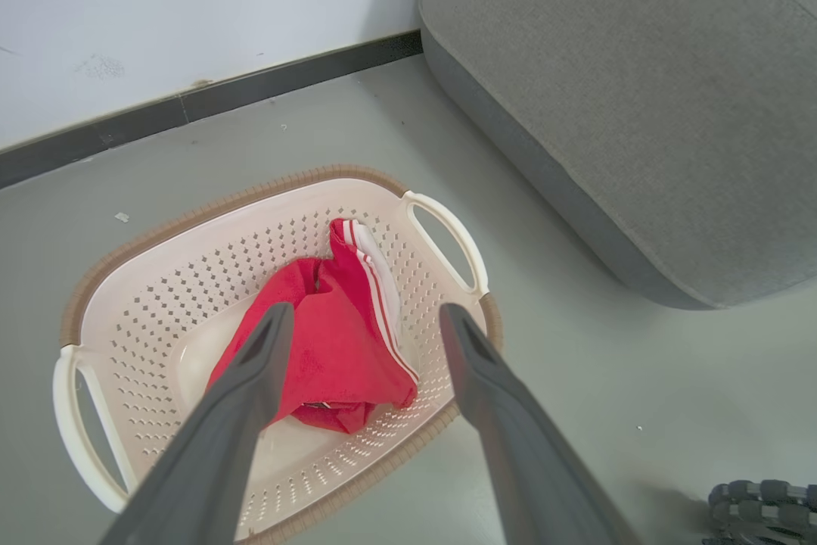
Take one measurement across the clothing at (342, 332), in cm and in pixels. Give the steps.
Physical size ≈ 18.2 cm
Endpoints: (294, 417), (385, 260)
Apparent size = √((385 − 294)² + (417 − 260)²) = 181 px
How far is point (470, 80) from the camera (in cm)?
51.6
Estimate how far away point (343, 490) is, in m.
0.236
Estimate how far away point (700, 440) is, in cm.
45.7
